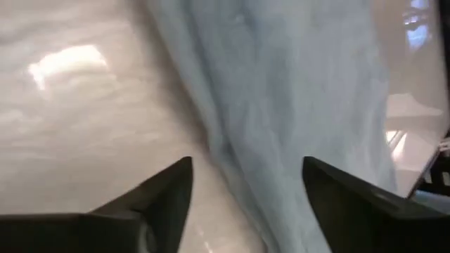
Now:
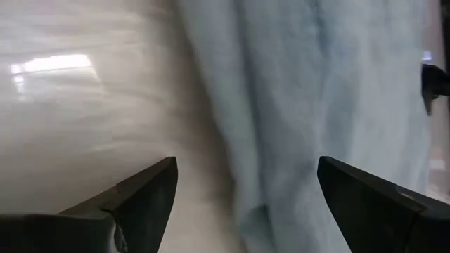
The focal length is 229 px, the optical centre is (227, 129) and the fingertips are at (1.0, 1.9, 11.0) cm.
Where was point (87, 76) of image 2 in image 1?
[99, 65]
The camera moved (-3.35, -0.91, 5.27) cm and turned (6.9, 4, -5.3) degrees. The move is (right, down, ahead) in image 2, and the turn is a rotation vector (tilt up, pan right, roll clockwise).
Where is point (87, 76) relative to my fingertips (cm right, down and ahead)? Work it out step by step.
Same point in image 1: (99, 65)
Lens distortion: small
With the camera's turn undone = (99, 65) rotated by (-6.9, -4, 5.3) degrees = (87, 80)
Shift in y = 80 - 76 = 4 px, too small to triangulate
Estimated depth: about 9.6 cm
Right of the camera = (x - centre x) * depth / focal length = (87 - 227) * 9.6 / 229 = -5.9 cm
Down from the camera = (y - centre y) * depth / focal length = (76 - 129) * 9.6 / 229 = -2.2 cm
From the fingertips = (right, down, depth) - fingertips = (-5.9, -2.2, 9.6) - (1.0, 1.9, 11.0) = (-6.9, -4.1, -1.4) cm
Between the fingers? no
